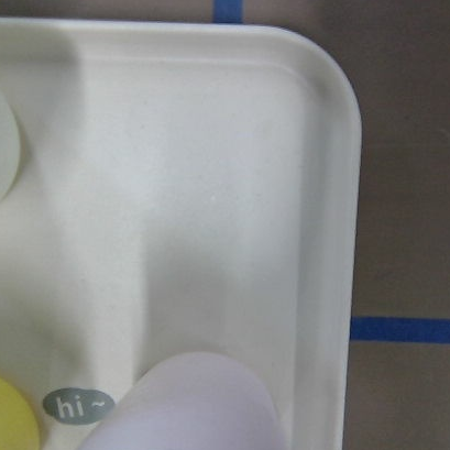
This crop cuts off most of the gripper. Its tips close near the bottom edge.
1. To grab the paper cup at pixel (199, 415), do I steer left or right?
left
